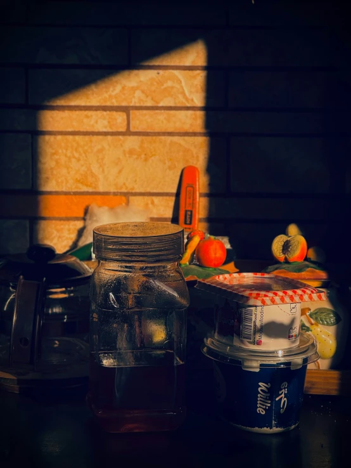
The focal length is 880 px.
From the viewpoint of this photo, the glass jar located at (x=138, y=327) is 29 inches away.
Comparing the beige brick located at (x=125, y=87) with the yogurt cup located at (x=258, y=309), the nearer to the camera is the yogurt cup.
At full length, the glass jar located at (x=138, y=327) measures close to 7 inches.
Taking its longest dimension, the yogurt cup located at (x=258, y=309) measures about 4 inches.
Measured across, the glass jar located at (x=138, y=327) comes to 3 inches.
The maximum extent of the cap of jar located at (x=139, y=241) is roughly 3 inches.
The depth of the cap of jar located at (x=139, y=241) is 28 inches.
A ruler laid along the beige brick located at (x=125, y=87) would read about 9 inches.
